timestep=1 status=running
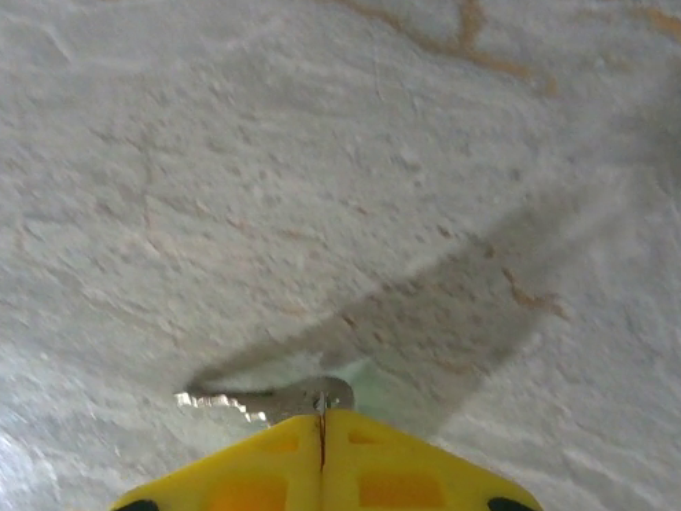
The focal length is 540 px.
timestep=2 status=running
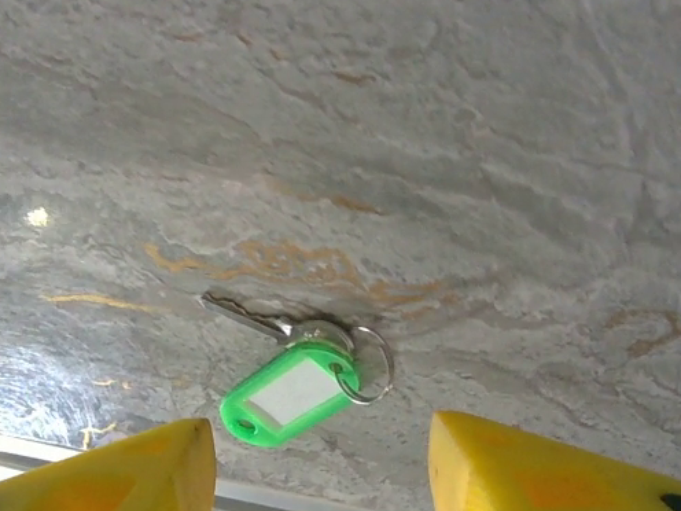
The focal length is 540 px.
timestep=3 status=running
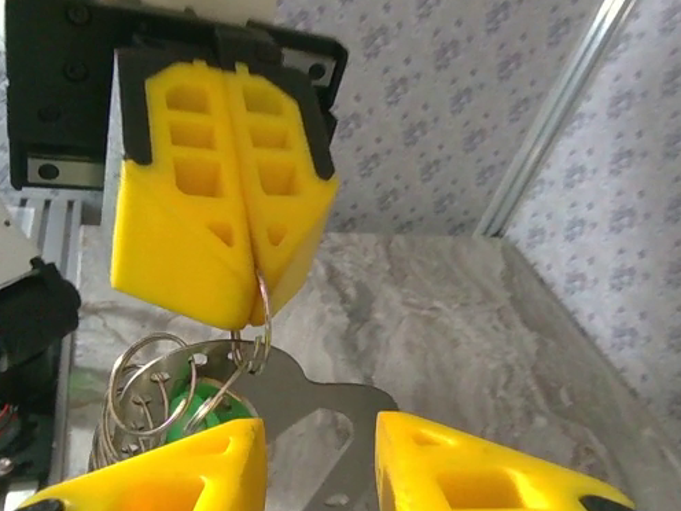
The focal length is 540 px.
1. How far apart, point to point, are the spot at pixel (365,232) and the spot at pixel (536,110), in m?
0.354
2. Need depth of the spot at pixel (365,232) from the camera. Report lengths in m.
0.971
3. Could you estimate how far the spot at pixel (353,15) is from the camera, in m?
0.697
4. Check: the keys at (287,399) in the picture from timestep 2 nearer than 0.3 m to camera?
yes
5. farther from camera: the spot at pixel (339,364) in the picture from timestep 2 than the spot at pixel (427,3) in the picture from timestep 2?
yes
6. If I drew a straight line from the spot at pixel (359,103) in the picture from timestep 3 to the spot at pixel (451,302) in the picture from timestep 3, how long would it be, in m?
0.326
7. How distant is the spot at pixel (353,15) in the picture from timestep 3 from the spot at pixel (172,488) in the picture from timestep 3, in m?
0.716
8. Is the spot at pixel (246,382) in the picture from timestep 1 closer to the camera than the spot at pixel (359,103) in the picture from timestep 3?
yes
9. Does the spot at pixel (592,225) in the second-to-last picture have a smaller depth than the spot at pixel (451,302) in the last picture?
yes
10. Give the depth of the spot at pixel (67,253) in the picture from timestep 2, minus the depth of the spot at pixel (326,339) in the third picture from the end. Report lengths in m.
0.028
